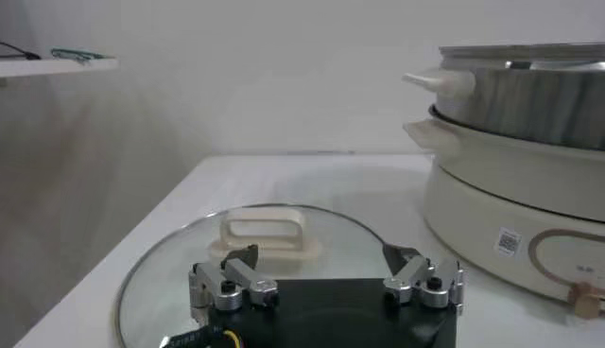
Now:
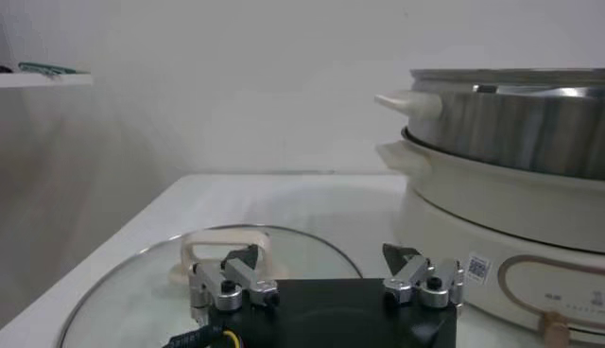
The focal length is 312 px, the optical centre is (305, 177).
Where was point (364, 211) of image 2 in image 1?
[387, 189]
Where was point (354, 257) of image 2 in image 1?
[380, 234]
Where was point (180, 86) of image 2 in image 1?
[200, 69]
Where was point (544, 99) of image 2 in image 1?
[582, 74]
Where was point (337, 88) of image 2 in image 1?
[357, 67]
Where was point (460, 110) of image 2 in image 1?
[494, 87]
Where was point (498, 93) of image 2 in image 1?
[532, 69]
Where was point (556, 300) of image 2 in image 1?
[587, 272]
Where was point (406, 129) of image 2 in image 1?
[434, 106]
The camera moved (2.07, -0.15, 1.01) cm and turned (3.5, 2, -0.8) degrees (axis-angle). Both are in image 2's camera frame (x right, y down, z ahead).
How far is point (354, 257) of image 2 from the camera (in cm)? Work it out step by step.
Match in image 1: (380, 234)
Lens distortion: small
Without the rotation = (380, 234) rotated by (-3.5, -2, 0.8) degrees = (369, 254)
Disparity in x = 369 - 354 = 15 px
Pixels from centre = 369 - 305 = 64 px
Depth = (focal length × move right - pixels from centre × move ahead) / disparity = (312 × 2.07 - 64 × 1.01) / 15 = (645.84 - 64.64) / 15 = 581.2 / 15 = 38.7 cm
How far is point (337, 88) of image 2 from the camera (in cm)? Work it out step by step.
Match in image 1: (357, 67)
Lens distortion: small
Without the rotation = (357, 67) rotated by (-3.5, -2, 0.8) degrees = (346, 89)
Disparity in x = 346 - 337 = 9 px, too small to triangulate
Estimated depth ≈ 63.2 cm
